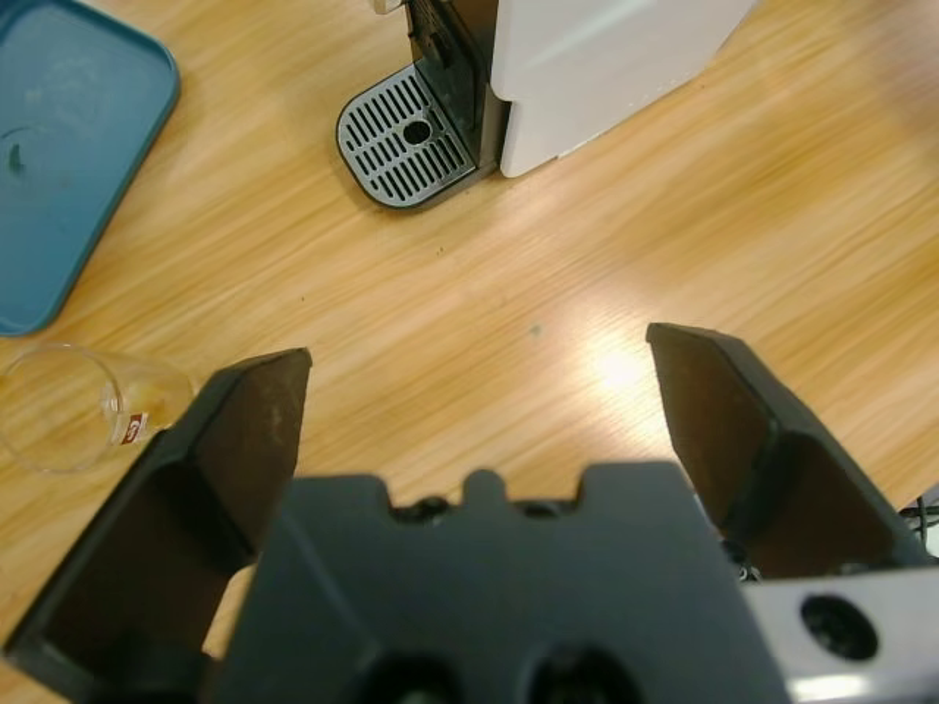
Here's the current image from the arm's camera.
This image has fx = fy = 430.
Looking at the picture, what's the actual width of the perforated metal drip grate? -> 73 mm
